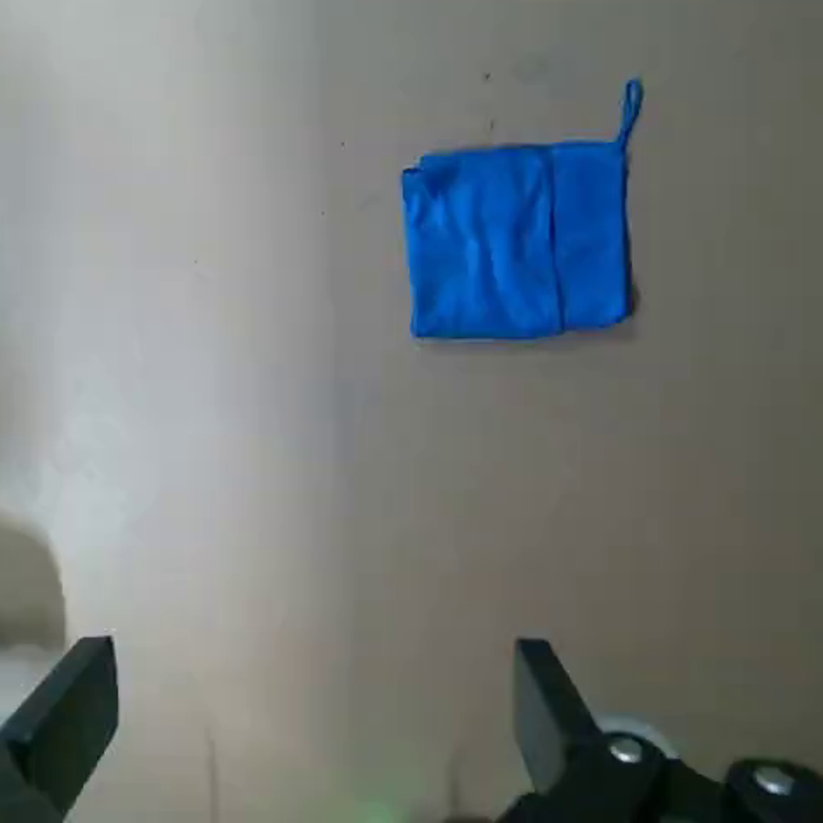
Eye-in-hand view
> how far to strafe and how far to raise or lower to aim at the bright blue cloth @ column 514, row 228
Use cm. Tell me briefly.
Correction is 13.1 cm to the right and 15.2 cm up.
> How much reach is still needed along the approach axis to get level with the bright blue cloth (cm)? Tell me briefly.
That'd be 39.1 cm.
